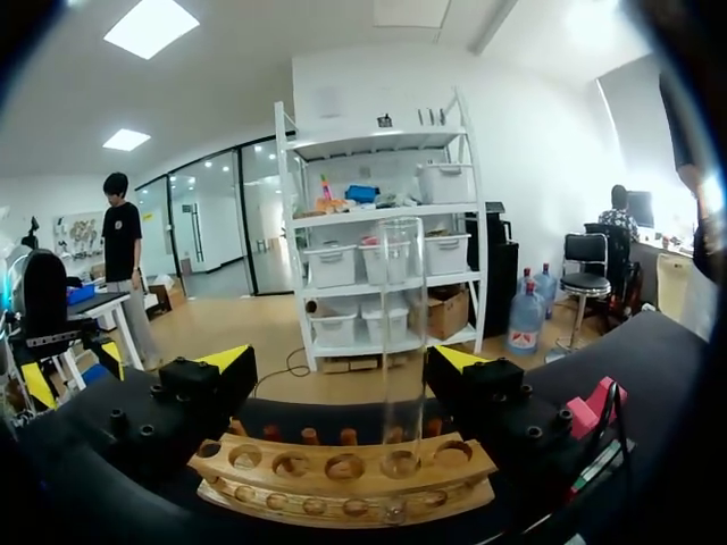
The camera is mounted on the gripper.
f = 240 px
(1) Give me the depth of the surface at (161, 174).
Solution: The surface at (161, 174) sits about 321.9 centimeters away.
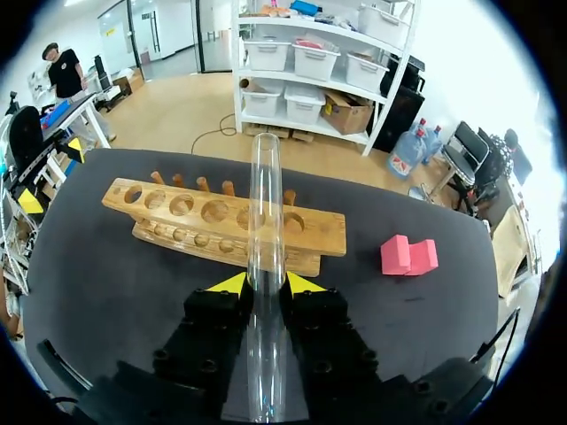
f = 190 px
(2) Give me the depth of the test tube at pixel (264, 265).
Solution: The test tube at pixel (264, 265) sits about 9.9 centimeters away.
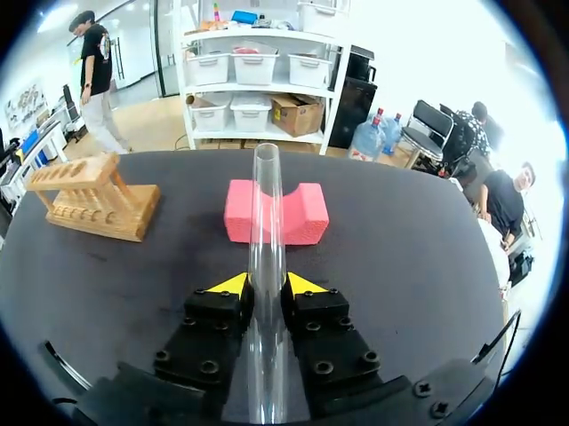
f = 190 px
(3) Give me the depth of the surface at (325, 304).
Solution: The surface at (325, 304) sits about 7.0 centimeters away.
